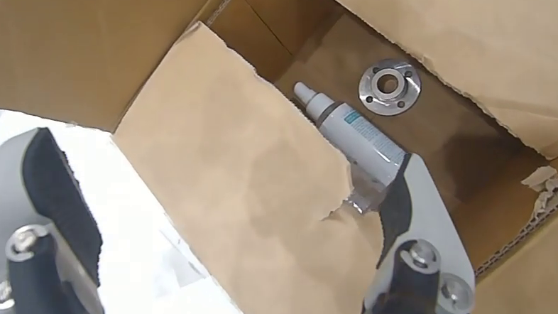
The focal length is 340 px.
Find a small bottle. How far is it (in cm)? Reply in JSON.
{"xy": [350, 127], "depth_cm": 31.9}
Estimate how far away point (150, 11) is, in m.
0.23
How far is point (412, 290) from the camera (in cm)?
7.3
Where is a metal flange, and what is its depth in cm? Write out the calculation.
Pixel: (387, 86)
Edge pixels: (358, 88), (420, 88)
Size in the image = 420 - 358 = 62 px
Real size ≈ 5.8 cm
Depth = focal length * real size / size in the image = 340 * 5.8 / 62 = 31.8 cm
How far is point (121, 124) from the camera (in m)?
0.28
